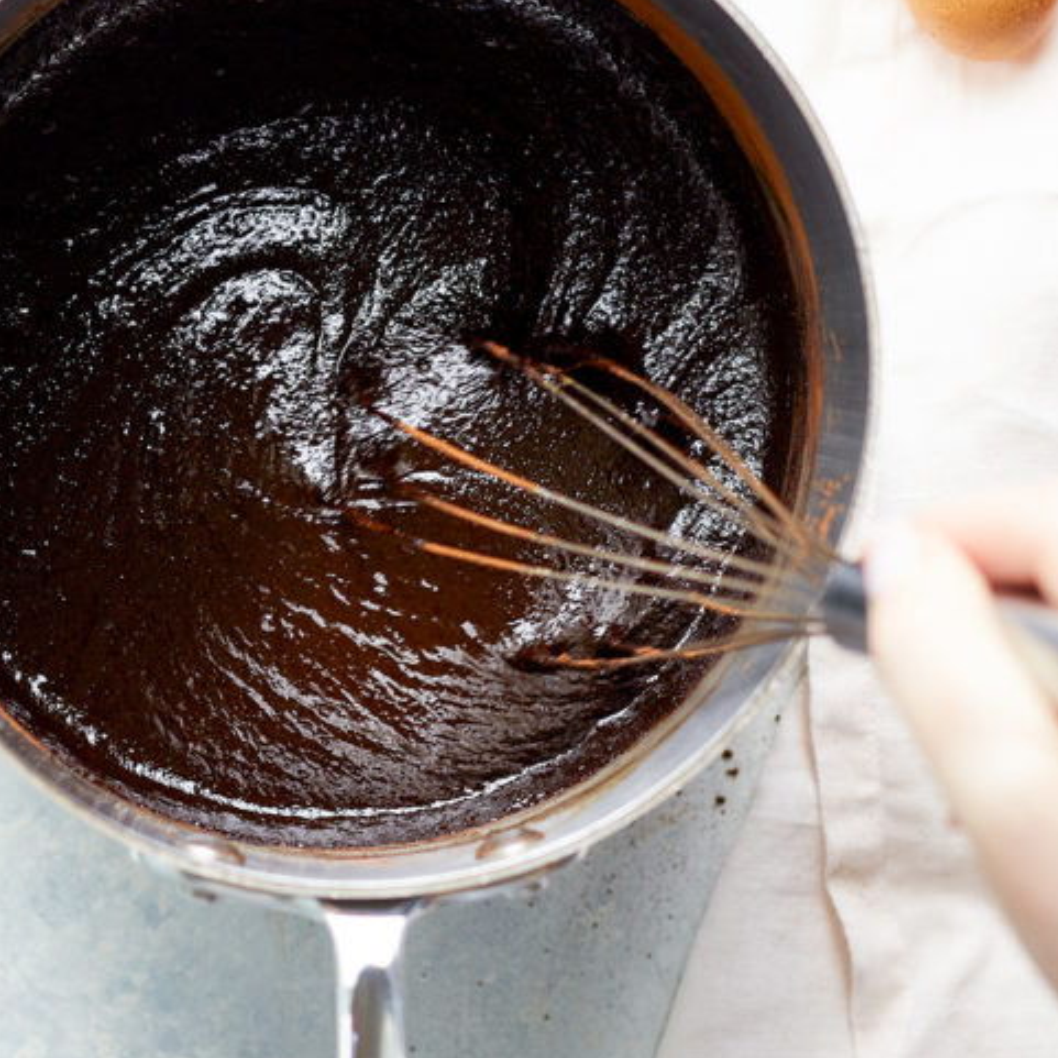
lens-to-metal whisk wires distance: 621 millimetres
the metal whisk wires grasp width: 68 millimetres
